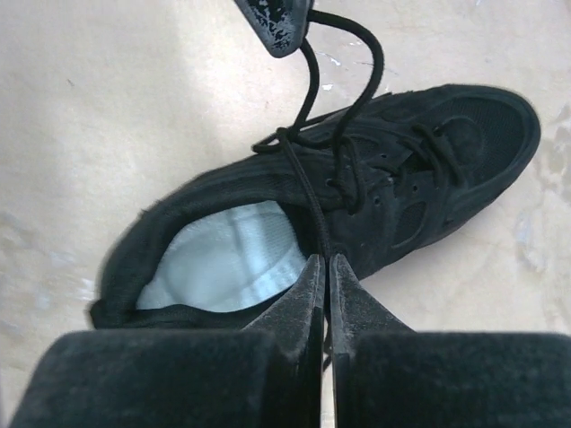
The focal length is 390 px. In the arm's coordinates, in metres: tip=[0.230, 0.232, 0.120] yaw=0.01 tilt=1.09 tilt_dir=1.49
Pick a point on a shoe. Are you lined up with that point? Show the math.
Shoe: pixel (373, 179)
Going straight down, the gripper lands at: (298, 276)
Offset right in the picture ≈ 0.024 m
Offset up in the picture ≈ 0.040 m
Picture right, in the arm's axes = (cos(yaw), sin(yaw)) = (cos(0.01), sin(0.01)) = (1.000, 0.010)
Picture up, in the arm's axes = (-sin(yaw), cos(yaw)) = (-0.010, 1.000)
Move = offset right × picture right + offset up × picture up = 0.024 × (1.000, 0.010) + 0.040 × (-0.010, 1.000) = (0.024, 0.040) m
New position = tip + move = (0.230, 0.232) + (0.024, 0.040) = (0.254, 0.272) m
Length of the move = √(0.024² + 0.040²) = 0.047 m
Lined up (within 0.02 m)? 0.047 ≥ 0.02, so no
